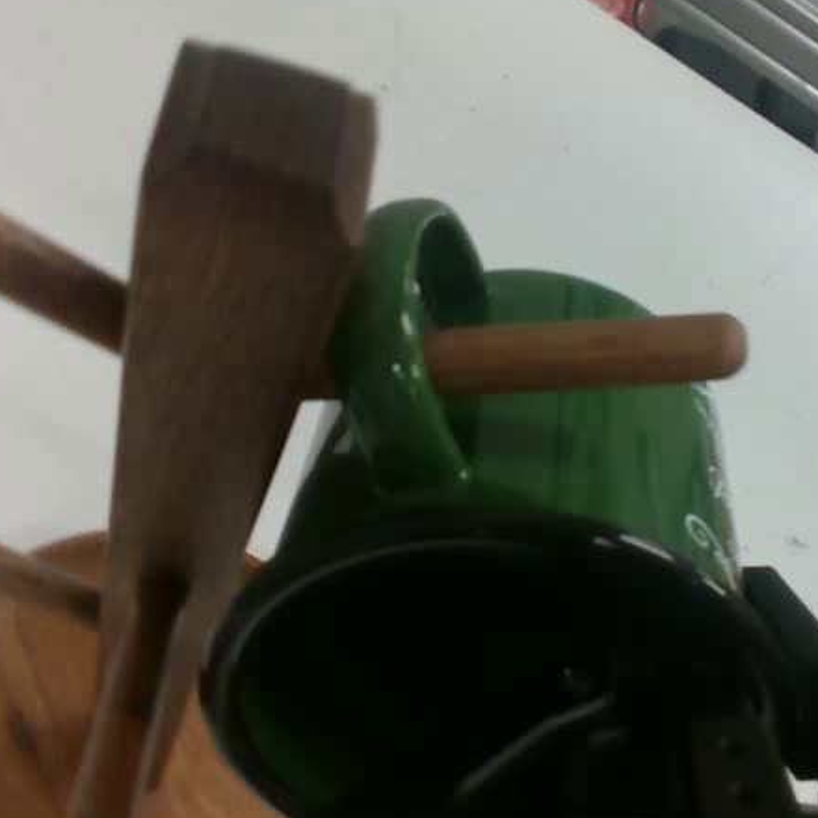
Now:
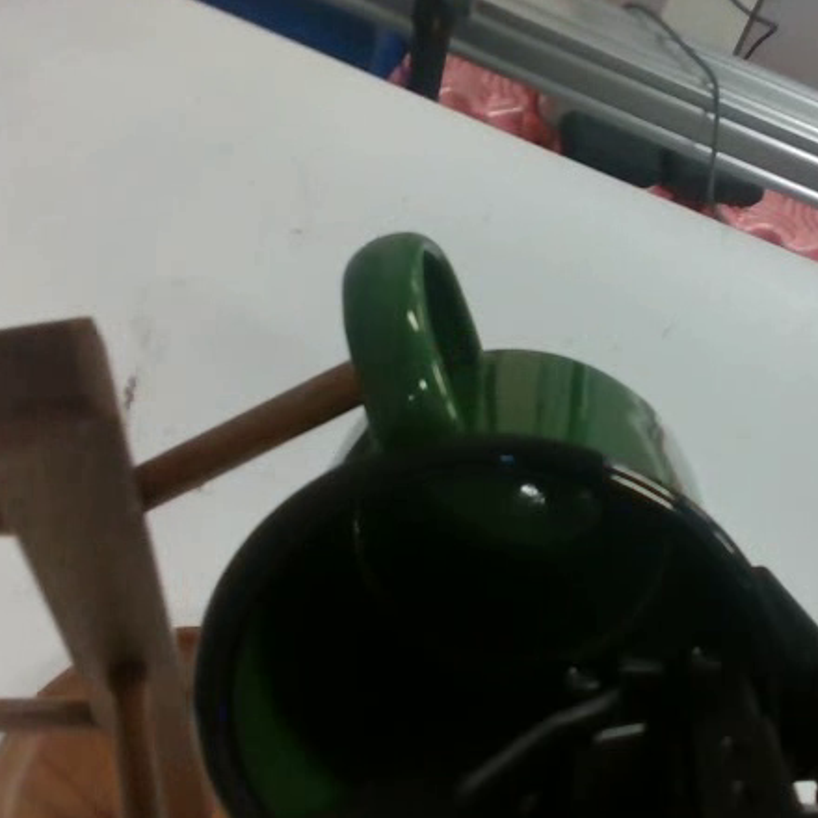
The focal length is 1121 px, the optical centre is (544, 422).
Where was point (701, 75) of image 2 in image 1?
out of view
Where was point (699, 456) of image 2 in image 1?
[785, 420]
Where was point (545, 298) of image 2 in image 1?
[641, 215]
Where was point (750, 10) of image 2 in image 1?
out of view
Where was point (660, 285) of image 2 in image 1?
[767, 225]
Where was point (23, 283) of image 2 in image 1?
[66, 86]
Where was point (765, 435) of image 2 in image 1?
out of view
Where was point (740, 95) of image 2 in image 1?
out of view
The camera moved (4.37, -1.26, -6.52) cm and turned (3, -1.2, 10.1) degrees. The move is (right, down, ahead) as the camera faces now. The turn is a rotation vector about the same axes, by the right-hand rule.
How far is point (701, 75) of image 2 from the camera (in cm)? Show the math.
In image 1: out of view, so can't triangulate
Depth by eye ≈ 86.7 cm
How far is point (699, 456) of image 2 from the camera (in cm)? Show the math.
In image 1: (785, 420)
Lens distortion: small
With the camera's turn undone = (785, 420) rotated by (-3, 1.2, -10.1) degrees = (811, 434)
Disparity in x = 811 - 699 = 112 px
Pixels from centre = 811 - 544 = 267 px
Depth = (focal length · move right - pixels from centre · move ahead) / disparity = (1121 · 4.37 - 267 · (-6.52)) / 112 = (4898.77 - (-1740.84)) / 112 = 6639.61 / 112 = 59.3 cm
